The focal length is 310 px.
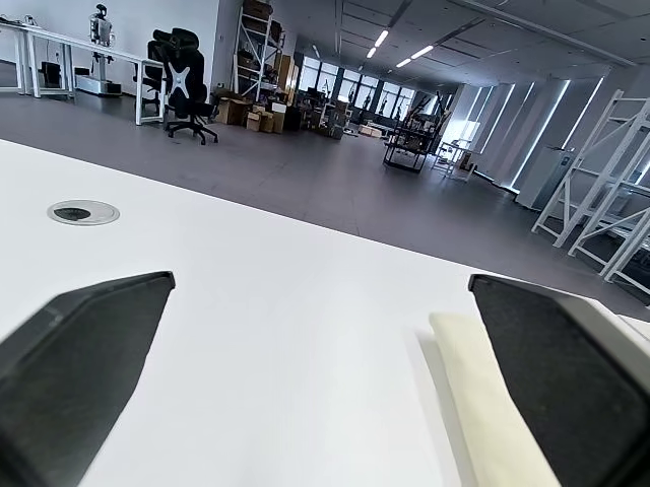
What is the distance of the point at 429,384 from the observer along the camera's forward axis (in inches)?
9.23

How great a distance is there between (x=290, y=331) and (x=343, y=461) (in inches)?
3.93

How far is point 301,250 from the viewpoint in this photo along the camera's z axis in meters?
0.372

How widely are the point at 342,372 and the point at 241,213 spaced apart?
270mm

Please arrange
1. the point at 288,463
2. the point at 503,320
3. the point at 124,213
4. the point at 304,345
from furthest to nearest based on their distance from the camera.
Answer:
the point at 124,213
the point at 304,345
the point at 288,463
the point at 503,320

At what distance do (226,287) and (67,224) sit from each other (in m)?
0.168

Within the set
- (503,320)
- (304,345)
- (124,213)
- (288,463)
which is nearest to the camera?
(503,320)

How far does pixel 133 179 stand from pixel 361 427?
0.415 meters

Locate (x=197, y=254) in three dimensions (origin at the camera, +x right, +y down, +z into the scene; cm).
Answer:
(-12.6, -0.6, 30.6)

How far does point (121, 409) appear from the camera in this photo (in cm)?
7.4

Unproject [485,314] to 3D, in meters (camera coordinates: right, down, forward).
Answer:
(0.049, 0.016, 0.093)

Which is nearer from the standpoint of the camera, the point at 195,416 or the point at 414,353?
the point at 195,416

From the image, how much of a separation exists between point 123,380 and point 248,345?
0.150m

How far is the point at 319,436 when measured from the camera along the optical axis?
0.585 feet

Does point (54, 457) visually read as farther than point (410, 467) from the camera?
No

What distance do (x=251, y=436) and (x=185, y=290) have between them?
135mm

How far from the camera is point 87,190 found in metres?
0.356

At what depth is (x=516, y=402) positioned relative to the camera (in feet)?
0.255

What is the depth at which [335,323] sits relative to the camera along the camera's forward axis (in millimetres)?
269

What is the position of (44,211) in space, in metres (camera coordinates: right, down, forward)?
(-0.272, -0.048, 0.298)

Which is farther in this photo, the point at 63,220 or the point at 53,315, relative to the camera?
the point at 63,220

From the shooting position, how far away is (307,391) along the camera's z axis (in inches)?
7.99

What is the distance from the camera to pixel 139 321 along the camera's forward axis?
82mm
